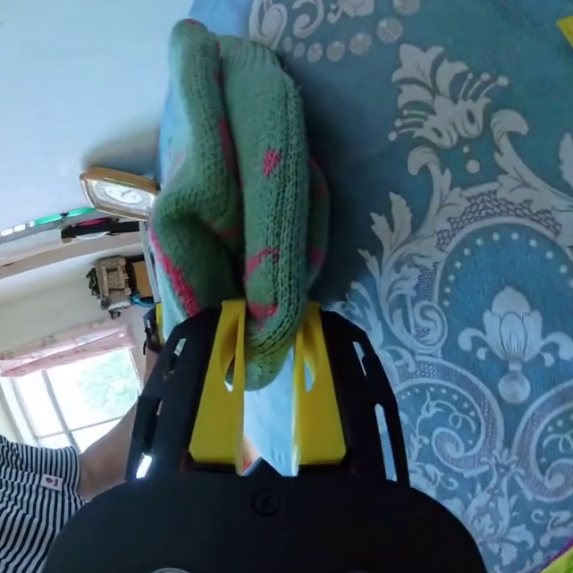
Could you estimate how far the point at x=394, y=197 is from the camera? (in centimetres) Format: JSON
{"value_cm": 19}

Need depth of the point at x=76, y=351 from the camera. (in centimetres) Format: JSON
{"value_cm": 317}

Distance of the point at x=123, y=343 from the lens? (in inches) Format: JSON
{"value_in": 142}

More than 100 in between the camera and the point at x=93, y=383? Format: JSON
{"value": true}

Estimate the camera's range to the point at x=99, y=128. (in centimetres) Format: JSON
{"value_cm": 79}

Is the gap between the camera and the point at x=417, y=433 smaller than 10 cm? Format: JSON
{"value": false}

